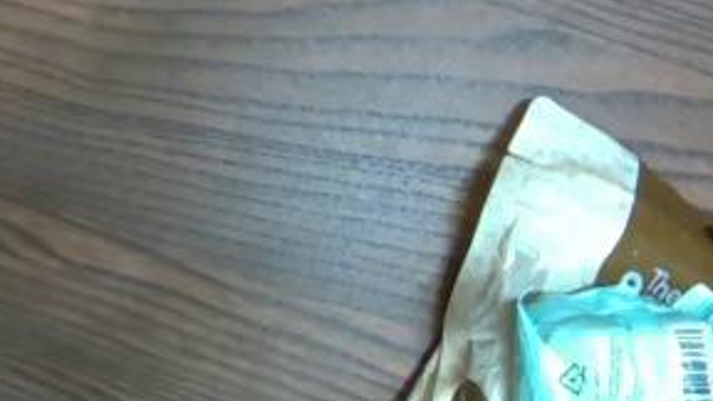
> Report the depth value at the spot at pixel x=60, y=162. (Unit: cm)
27.4
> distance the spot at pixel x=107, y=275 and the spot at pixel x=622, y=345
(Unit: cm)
16.7
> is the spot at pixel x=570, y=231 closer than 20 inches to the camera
yes
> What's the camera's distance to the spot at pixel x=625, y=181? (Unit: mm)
297
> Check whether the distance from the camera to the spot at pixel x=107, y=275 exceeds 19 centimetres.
yes
